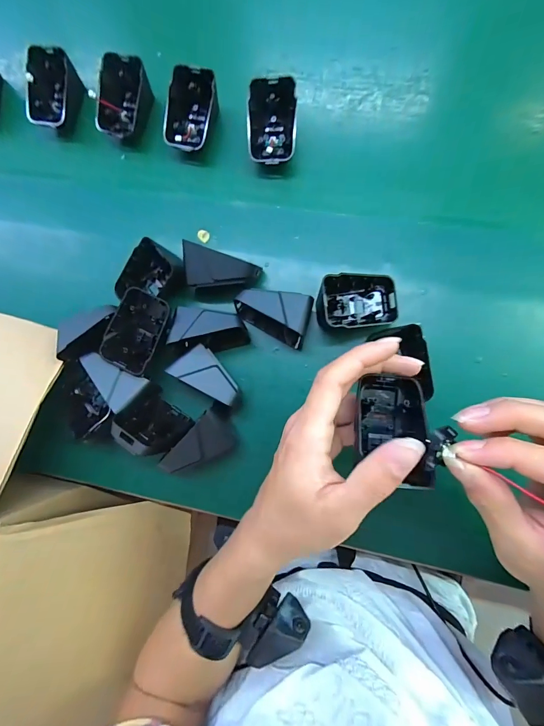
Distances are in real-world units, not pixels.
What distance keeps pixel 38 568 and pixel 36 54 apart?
0.479m

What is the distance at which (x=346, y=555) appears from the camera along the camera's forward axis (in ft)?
1.183

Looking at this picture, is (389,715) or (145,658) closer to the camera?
(389,715)

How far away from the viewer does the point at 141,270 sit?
12.48 inches

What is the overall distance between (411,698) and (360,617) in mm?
62

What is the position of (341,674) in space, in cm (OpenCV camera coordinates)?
(5.2, 23.5, 25.2)

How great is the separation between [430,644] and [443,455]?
0.241m

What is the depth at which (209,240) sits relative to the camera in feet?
1.073

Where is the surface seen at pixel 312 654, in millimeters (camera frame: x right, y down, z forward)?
(35, 252, 289)

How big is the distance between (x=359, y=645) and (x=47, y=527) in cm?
27.8

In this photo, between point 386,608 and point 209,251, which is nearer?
point 209,251

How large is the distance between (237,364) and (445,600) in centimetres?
35.7

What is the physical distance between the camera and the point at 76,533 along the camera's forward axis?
29.3 centimetres

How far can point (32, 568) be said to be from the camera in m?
0.270

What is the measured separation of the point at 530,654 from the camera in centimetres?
23.5

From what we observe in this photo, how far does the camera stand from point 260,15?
27.29 inches

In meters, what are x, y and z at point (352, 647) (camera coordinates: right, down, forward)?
(0.068, 0.240, 0.281)

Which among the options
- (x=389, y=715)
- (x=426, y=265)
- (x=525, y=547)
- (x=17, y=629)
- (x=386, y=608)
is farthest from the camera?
(x=426, y=265)

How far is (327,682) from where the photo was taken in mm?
250

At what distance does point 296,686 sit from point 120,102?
1.820ft

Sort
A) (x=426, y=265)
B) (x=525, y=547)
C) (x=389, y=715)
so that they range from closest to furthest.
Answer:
1. (x=525, y=547)
2. (x=389, y=715)
3. (x=426, y=265)

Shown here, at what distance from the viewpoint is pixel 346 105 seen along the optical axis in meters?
0.333

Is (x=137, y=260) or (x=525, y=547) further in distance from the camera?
(x=137, y=260)
